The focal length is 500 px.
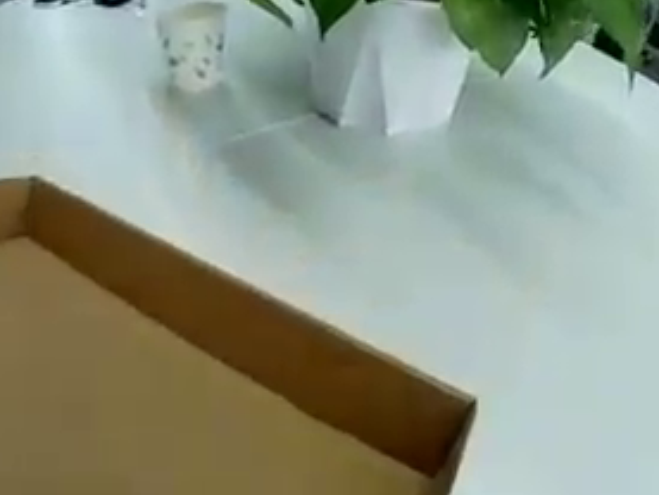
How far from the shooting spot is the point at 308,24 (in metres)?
0.65

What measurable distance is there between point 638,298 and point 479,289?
0.392ft

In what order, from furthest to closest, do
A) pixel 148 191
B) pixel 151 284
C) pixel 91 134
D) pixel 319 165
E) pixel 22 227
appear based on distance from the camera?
pixel 91 134 → pixel 319 165 → pixel 148 191 → pixel 22 227 → pixel 151 284

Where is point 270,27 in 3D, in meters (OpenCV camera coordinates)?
(-0.087, -0.302, 0.638)

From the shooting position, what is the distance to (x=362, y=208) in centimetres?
34.4

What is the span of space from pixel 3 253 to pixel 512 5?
34.6 cm

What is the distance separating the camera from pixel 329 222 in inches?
13.03

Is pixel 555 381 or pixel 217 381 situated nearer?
pixel 217 381

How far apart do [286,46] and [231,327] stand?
18.21 inches

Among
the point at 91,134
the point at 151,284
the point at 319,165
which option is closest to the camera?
the point at 151,284

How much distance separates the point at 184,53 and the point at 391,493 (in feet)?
1.38

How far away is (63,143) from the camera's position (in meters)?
0.41

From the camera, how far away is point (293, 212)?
1.105ft

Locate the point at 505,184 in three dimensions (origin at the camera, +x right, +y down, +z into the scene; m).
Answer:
(0.138, -0.053, 0.380)

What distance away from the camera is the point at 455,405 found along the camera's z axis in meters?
0.17

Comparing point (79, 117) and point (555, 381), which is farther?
point (79, 117)

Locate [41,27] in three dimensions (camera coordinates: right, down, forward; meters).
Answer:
(-0.510, -0.402, 0.718)

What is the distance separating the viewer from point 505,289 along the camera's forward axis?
0.29 meters

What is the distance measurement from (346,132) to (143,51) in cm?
33.2

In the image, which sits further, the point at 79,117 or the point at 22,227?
the point at 79,117

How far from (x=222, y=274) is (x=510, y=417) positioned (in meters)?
0.15

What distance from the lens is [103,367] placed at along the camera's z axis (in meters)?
0.19

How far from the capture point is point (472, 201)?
35.9 cm
